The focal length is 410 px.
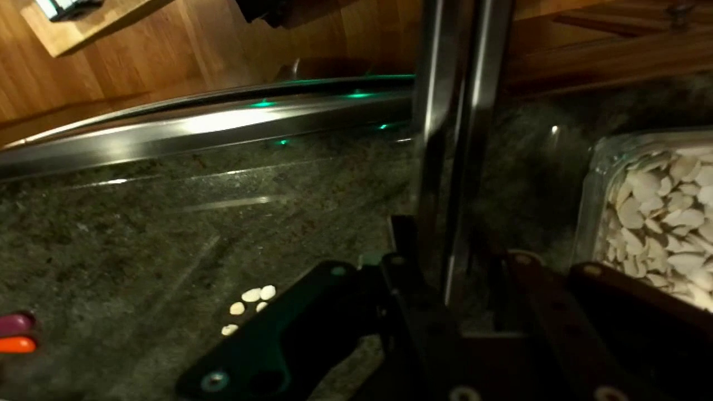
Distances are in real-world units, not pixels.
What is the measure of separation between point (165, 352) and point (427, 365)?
0.45 m

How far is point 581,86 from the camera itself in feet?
0.90

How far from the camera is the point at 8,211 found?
38.5 centimetres

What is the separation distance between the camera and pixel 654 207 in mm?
254

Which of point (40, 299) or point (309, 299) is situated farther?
point (40, 299)

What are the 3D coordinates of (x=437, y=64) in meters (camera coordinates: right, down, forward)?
(0.026, -0.047, 0.139)

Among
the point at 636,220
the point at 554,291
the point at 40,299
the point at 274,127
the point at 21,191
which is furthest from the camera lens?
the point at 40,299

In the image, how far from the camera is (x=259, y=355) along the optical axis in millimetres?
88

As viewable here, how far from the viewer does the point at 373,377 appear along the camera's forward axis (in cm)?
8.5

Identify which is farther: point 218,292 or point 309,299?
point 218,292

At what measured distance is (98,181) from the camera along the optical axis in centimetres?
35.7

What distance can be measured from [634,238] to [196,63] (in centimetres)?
122.0

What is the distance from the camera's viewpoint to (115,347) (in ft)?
1.49

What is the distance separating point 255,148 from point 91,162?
17.0 cm

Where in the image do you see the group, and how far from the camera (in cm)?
[252,295], 38.7 cm

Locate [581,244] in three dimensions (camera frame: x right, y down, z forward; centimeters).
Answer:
(15.2, 2.9, 28.0)

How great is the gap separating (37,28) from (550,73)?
21.56 inches

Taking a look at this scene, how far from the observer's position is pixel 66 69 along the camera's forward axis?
1.25 metres
